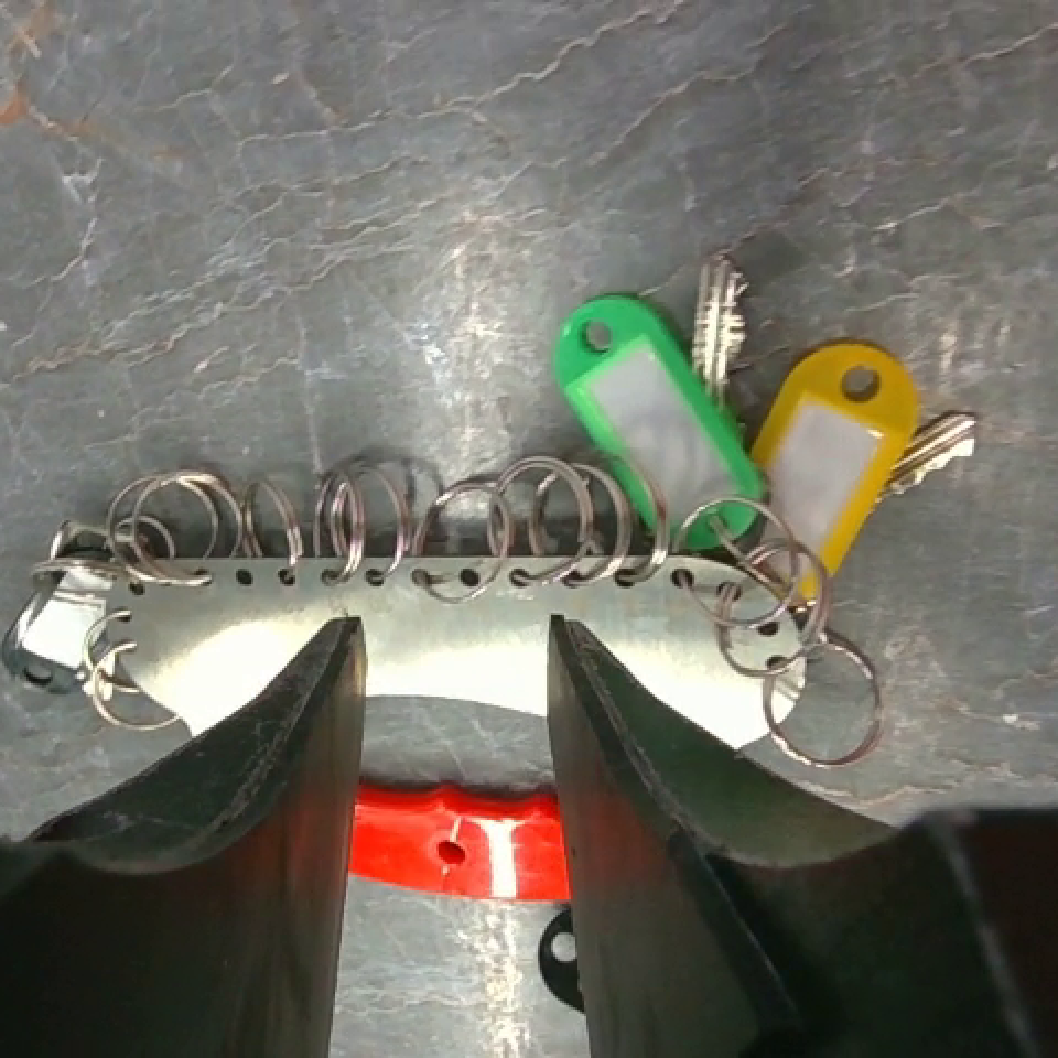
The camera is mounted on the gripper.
If the fingers spread to 0.01 metres, is the green-tagged key seen at (638, 395) too wide for them?
[A] No [B] Yes
B

Looking at the picture, would you say the green-tagged key seen at (638, 395) is left or right of the yellow-tagged key seen at (845, 413)?
[A] left [B] right
A

In this gripper camera view, is the yellow-tagged key seen at (845, 413) narrow enough to fit between fingers that open to 0.009 metres?
[A] Yes [B] No
B

